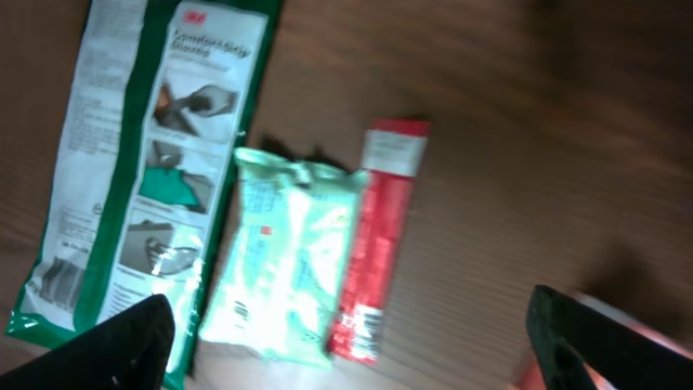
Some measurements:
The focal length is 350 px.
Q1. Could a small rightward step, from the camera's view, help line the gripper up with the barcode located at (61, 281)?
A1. No

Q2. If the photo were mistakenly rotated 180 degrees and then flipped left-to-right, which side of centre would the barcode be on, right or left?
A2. Left

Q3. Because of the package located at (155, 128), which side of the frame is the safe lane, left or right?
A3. Right

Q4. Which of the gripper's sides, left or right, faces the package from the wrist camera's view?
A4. Left

